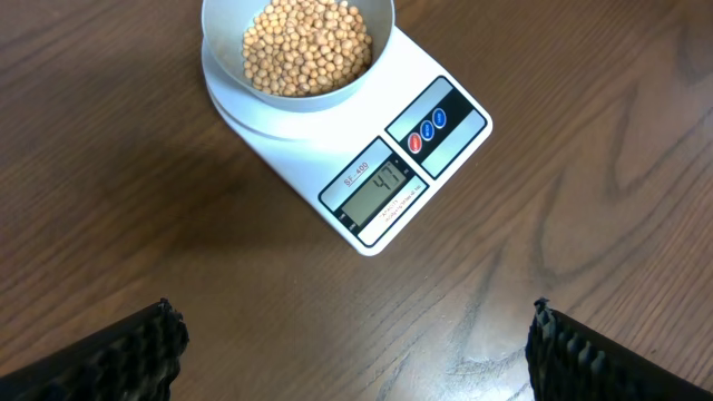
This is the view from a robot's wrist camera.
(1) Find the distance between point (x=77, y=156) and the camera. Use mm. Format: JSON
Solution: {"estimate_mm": 282}
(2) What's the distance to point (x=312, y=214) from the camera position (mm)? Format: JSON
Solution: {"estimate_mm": 282}
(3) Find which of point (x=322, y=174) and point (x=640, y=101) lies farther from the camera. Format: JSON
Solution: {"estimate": "point (x=640, y=101)"}
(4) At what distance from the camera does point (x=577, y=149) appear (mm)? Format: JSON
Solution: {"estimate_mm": 306}
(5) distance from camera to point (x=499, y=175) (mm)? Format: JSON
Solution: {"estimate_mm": 297}
